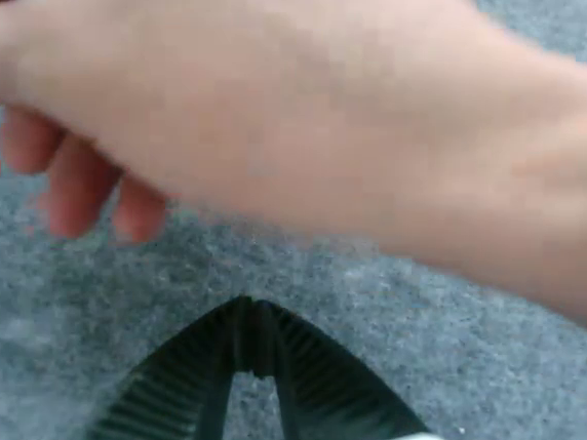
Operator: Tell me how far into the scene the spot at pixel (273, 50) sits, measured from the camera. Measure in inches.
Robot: 3
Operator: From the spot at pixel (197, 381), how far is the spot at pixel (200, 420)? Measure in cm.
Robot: 1
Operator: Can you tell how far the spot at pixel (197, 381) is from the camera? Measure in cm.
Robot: 9
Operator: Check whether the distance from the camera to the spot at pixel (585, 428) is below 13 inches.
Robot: Yes
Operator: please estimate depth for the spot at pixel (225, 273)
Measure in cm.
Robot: 15
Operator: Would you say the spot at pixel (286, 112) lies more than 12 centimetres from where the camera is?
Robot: No
